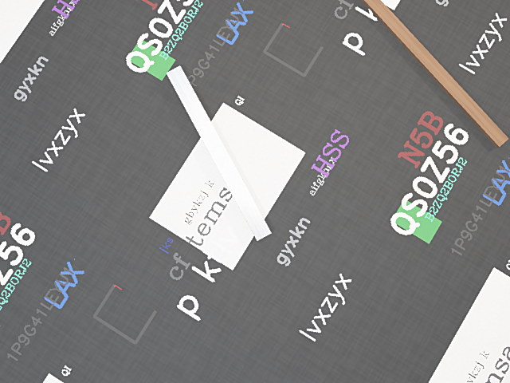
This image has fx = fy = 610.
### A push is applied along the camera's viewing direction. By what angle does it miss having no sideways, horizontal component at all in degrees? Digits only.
7

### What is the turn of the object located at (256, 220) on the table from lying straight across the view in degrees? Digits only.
61

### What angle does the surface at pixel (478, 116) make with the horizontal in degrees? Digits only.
1

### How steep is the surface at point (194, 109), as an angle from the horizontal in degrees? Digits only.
0

